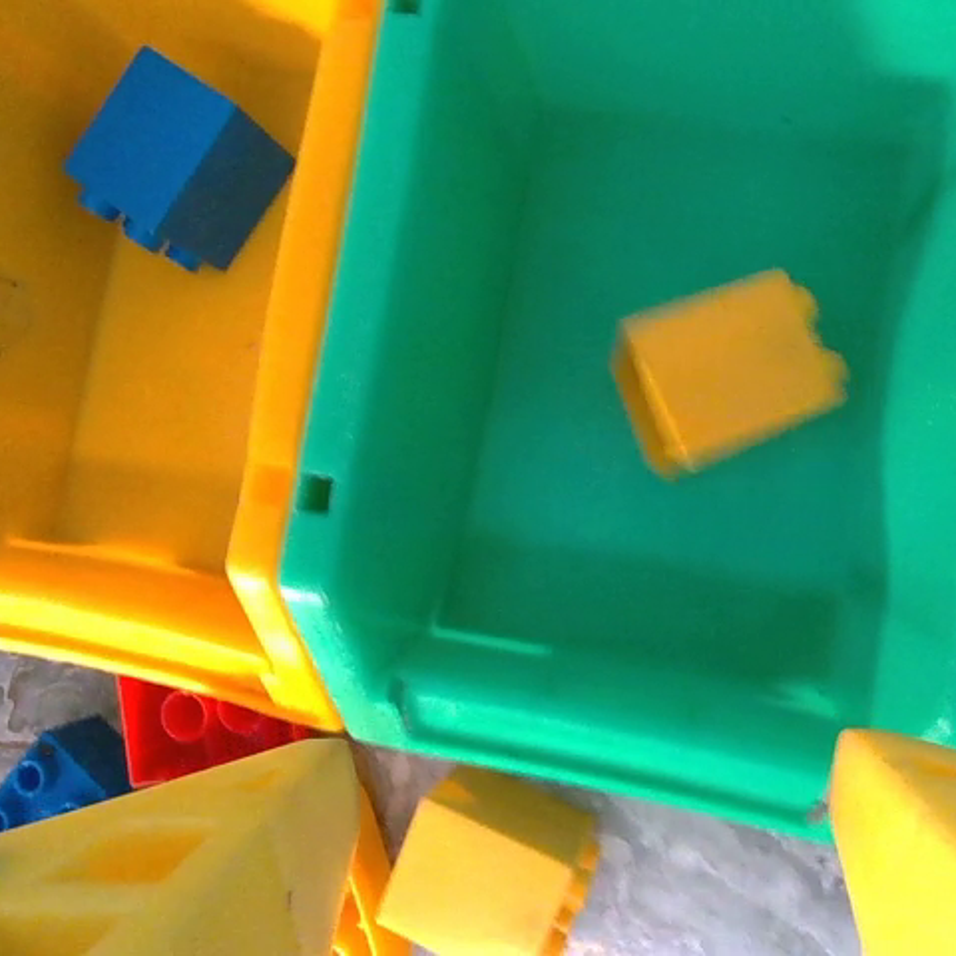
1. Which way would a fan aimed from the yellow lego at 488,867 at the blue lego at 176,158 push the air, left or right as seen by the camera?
left
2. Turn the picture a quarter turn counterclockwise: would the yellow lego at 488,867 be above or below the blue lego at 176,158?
above
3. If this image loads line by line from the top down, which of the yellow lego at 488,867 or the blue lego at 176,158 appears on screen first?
the blue lego
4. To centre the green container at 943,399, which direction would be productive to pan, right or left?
right
